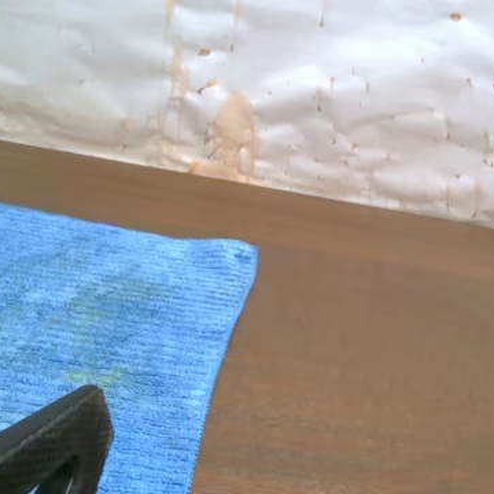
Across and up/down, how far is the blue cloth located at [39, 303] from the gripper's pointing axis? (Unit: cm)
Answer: left by 22.3, down by 12.0
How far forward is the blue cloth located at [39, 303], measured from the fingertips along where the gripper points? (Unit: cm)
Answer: 20.6
